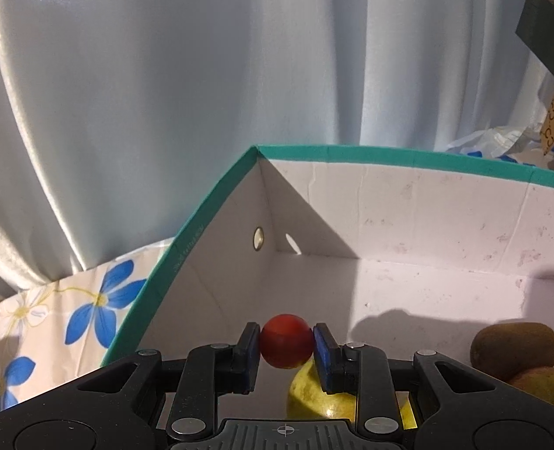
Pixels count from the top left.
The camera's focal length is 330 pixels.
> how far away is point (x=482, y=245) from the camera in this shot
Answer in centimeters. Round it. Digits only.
23
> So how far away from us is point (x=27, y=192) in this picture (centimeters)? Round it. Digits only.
25
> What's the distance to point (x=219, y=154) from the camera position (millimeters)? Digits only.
326
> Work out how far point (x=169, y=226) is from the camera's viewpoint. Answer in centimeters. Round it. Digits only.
35
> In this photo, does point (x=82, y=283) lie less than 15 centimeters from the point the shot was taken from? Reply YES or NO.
NO
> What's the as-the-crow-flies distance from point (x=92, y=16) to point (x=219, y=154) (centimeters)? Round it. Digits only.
19
